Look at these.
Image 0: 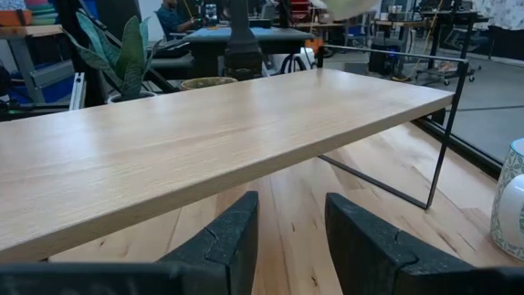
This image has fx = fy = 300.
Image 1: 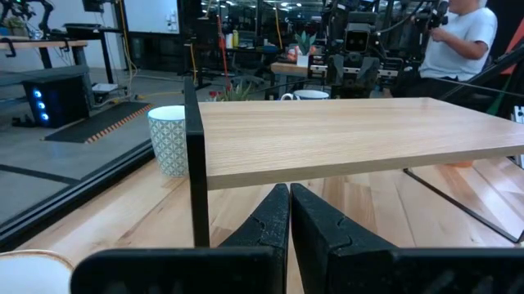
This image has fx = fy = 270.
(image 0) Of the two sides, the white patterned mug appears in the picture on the right.
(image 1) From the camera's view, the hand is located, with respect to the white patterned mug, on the right.
